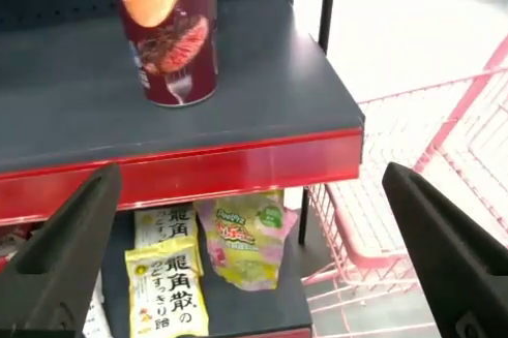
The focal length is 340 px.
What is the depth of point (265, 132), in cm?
25.5
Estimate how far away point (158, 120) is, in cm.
27.6
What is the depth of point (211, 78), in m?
0.279
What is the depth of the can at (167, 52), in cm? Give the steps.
Physical span ≈ 6.2 cm
Edges: (134, 54), (215, 51)
Span in pixels = √((215 − 134)² + (54 − 51)²) = 81 px
Distance = focal length × physical span / span in pixels = 340 × 6.2 / 81 = 26.0 cm
